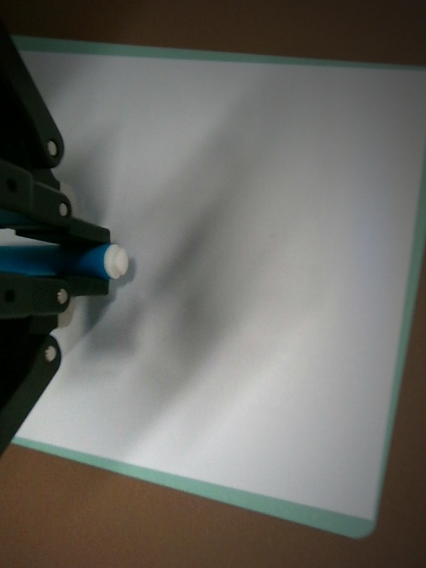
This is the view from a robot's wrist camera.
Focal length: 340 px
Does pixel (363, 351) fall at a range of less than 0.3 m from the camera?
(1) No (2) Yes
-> (2) Yes
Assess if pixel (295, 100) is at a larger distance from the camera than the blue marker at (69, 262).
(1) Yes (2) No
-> (1) Yes
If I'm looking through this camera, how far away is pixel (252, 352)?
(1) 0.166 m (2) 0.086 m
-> (1) 0.166 m
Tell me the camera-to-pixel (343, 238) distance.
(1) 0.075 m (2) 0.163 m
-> (2) 0.163 m
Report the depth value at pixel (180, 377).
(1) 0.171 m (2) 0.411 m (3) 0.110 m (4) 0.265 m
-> (1) 0.171 m
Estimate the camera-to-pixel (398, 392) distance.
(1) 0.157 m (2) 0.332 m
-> (1) 0.157 m
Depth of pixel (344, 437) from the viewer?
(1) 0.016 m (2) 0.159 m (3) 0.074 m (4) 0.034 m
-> (2) 0.159 m
